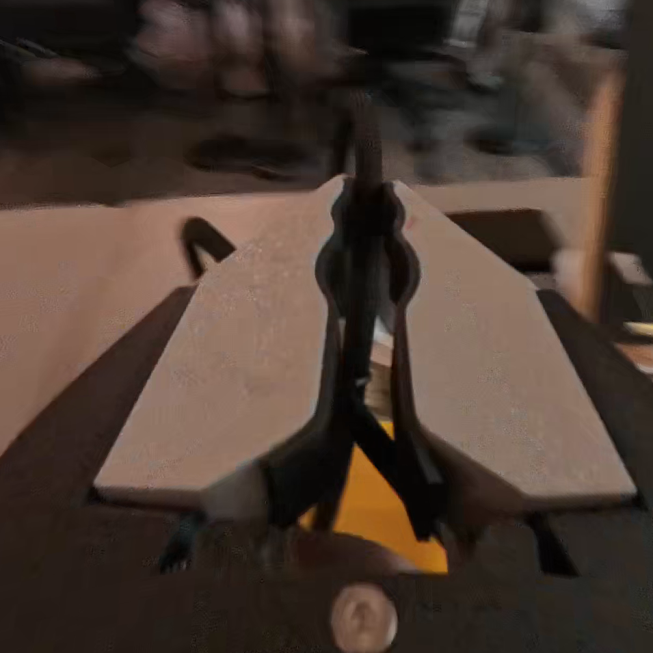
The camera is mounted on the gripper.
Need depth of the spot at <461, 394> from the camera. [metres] Roughly 0.08 m from the viewpoint.
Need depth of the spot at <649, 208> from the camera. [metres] Roughly 0.38 m from the viewpoint.
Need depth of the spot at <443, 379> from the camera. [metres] Roughly 0.08 m from the viewpoint.
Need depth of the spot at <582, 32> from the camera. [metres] Roughly 2.94 m from the viewpoint.
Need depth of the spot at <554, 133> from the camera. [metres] Roughly 2.20 m from the viewpoint.
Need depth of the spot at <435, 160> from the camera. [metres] Roughly 2.08 m from the viewpoint.
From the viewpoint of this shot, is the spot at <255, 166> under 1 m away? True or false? False
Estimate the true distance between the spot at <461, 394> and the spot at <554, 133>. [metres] I'd say 2.48 m.
